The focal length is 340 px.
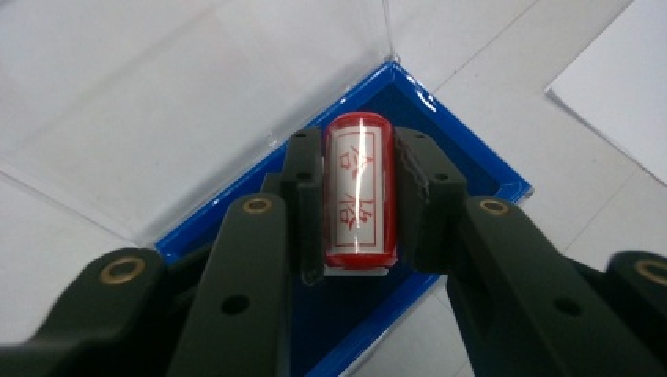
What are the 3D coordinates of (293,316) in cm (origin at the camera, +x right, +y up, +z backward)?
(-1.5, -4.8, -12.8)

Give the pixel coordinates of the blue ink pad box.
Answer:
(463, 168)

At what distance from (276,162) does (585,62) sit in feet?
0.54

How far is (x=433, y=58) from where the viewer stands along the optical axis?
0.573ft

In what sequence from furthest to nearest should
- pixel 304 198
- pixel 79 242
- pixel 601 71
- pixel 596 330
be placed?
pixel 601 71 > pixel 79 242 > pixel 304 198 > pixel 596 330

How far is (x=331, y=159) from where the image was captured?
0.11 metres

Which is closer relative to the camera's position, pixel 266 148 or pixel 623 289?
pixel 623 289

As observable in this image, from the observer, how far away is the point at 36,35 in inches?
7.09

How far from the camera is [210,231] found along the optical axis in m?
0.14

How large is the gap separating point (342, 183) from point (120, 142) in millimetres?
123

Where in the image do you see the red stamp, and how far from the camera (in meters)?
[359,192], 0.101 meters

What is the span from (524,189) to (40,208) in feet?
0.69

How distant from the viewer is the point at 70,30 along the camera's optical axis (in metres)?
0.18

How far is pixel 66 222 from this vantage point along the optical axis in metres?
0.15

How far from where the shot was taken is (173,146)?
0.531 feet

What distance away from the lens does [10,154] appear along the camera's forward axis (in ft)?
0.53

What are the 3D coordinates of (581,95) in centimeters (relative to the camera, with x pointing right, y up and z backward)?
(12.1, 4.6, -16.6)

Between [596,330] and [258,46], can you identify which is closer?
[596,330]

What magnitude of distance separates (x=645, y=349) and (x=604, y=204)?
5.22 inches
